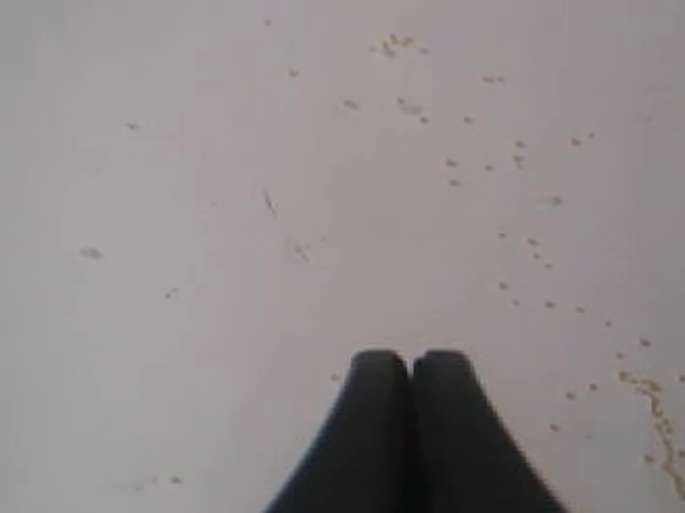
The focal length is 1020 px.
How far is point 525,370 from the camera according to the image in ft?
0.873

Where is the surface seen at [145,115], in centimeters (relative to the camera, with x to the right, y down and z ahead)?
(-5.4, -3.9, 28.3)

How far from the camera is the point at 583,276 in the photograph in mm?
266

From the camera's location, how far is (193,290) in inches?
10.93

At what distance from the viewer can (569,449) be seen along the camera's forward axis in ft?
0.864

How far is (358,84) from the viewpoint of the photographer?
277mm

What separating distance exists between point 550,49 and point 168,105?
0.347 feet

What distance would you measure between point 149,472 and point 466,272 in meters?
0.097

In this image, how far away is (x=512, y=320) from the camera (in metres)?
0.267

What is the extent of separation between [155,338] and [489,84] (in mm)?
112

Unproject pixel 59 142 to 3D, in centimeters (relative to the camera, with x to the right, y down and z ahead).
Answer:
(-7.7, -3.1, 28.5)

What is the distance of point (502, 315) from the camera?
0.268m

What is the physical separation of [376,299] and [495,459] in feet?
0.591

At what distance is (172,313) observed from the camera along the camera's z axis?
0.912 ft

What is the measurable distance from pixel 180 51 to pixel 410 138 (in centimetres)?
6.9

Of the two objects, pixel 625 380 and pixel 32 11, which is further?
pixel 32 11

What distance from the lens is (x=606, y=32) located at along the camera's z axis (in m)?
0.271

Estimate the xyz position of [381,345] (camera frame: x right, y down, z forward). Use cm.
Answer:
(1.0, 2.3, 27.1)

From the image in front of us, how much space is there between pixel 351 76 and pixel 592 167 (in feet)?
0.227
